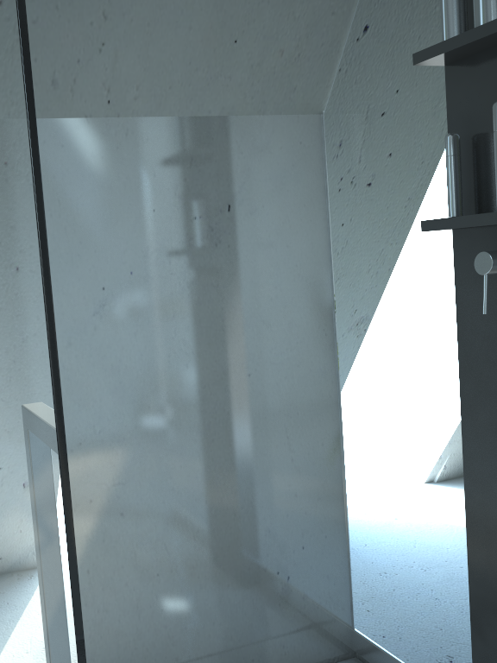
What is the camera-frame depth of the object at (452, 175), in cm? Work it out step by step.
Edges: (452, 133), (455, 217)
True span parallel to the image plane ≈ 14.7 cm
Span in the image = sqrt((455 - 452)^2 + (217 - 133)^2) = 84 px
Focal length ≈ 770 px
Distance from the camera = focal length * true span / span in the image = 770 * 14.7 / 84 = 134.8 cm
